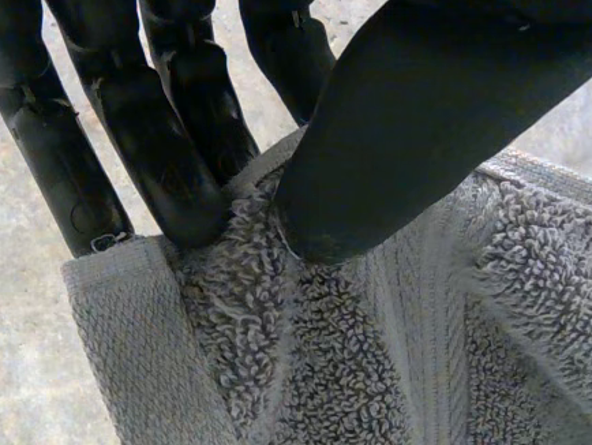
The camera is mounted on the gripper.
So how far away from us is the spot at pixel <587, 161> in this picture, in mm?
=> 774 millimeters.
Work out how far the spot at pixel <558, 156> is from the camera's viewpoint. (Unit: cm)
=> 76.5 centimeters.
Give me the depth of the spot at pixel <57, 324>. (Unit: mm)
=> 601 millimeters.
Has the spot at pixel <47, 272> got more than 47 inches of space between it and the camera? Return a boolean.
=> False
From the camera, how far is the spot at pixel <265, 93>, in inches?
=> 26.8 inches.
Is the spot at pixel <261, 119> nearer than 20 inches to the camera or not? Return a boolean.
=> False
